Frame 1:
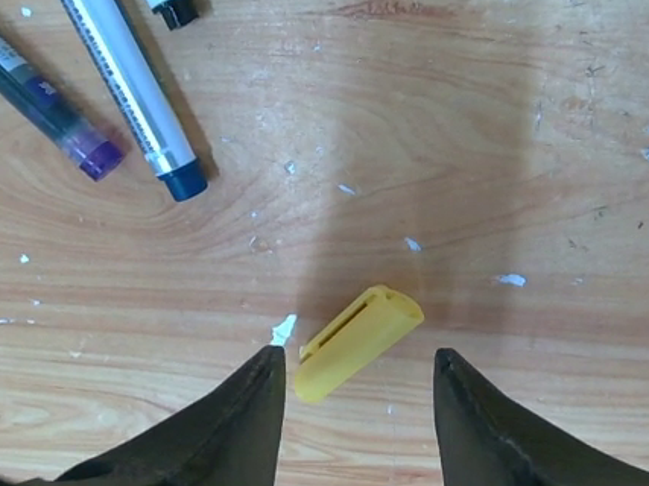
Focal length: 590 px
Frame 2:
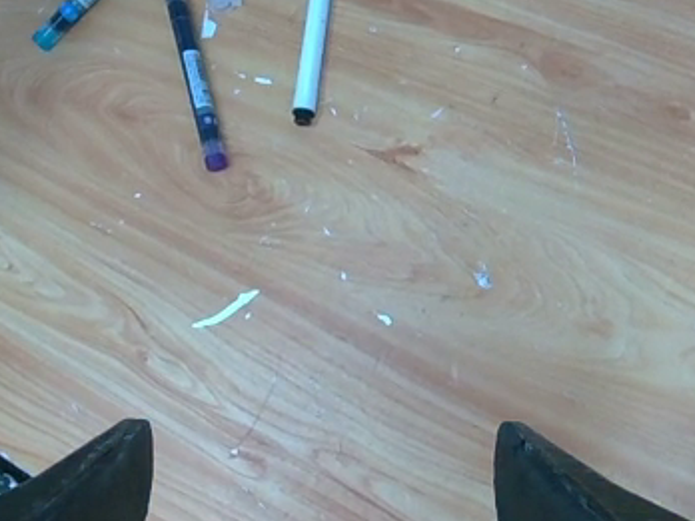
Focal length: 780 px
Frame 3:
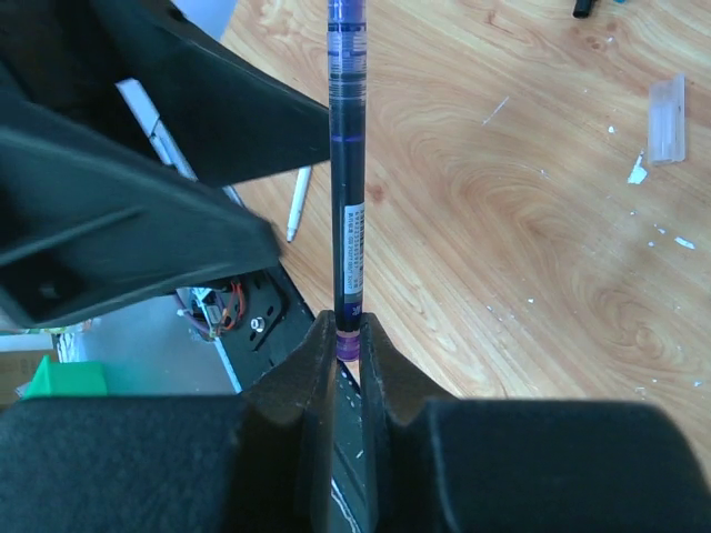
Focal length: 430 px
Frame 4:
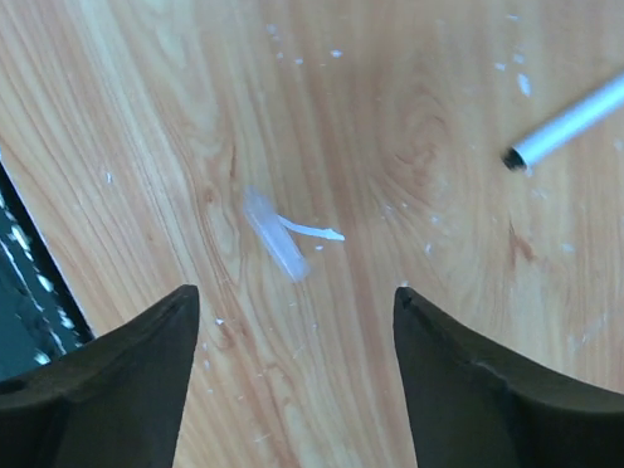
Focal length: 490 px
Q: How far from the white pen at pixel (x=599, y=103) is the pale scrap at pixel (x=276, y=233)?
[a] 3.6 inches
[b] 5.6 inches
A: b
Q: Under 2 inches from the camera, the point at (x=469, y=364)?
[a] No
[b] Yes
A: a
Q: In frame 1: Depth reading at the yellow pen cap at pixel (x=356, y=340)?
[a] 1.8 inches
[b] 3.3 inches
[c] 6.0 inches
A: c
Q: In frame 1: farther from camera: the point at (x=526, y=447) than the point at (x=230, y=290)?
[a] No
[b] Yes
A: a
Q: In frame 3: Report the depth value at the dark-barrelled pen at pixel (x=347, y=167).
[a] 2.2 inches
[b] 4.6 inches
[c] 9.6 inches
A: b
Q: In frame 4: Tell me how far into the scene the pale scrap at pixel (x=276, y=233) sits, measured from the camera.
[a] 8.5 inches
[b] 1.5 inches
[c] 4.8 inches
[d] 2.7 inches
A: a
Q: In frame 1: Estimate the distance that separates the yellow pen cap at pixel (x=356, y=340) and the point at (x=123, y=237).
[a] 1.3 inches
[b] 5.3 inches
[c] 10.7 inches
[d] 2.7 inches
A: d
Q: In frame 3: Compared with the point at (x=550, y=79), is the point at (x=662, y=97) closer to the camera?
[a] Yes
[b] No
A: a
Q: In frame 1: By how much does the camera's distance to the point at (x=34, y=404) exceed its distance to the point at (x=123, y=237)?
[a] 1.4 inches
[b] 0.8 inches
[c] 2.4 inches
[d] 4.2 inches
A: a
